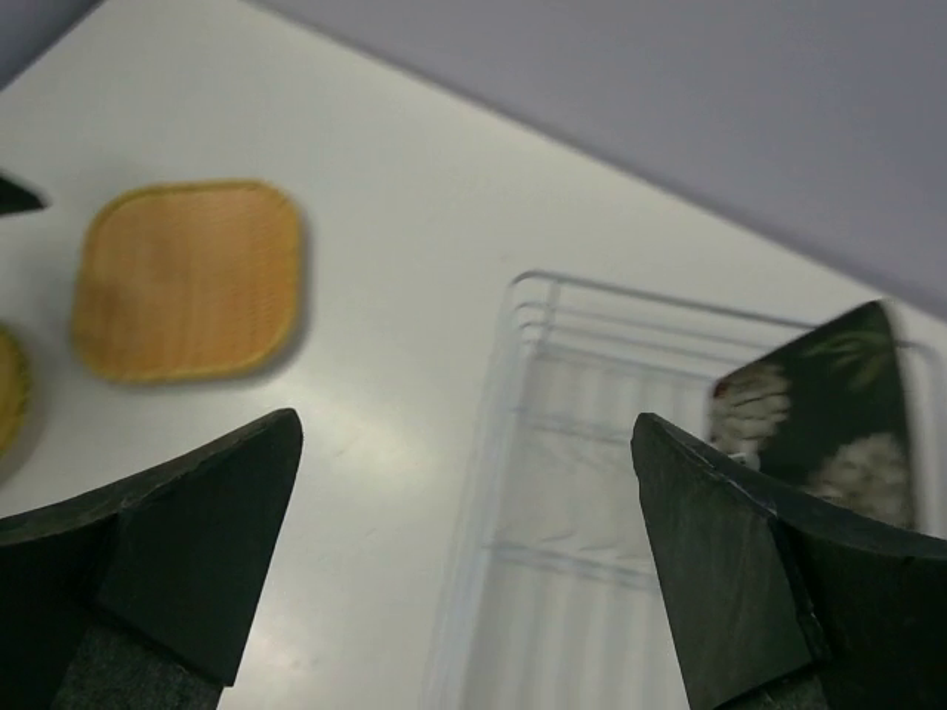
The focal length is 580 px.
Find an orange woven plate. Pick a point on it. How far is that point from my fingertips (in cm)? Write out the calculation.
Where the fingertips would meet: at (464, 424), depth ≈ 14.9 cm
Orange woven plate: at (188, 274), depth ≈ 52.3 cm
Forward = object depth - fingertip depth = 52.3 - 14.9 = 37.4 cm
Right of the fingertips ≈ -26.3 cm
Down from the fingertips ≈ -8.9 cm
Distance = sqrt(forward^2 + right^2 + down^2) = sqrt(37.4^2 + (-26.3)^2 + (-8.9)^2) = 46.6 cm
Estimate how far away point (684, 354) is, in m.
0.509
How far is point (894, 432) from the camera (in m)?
0.303
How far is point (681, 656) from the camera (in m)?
0.113
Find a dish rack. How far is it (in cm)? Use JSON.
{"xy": [554, 621], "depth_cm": 43.5}
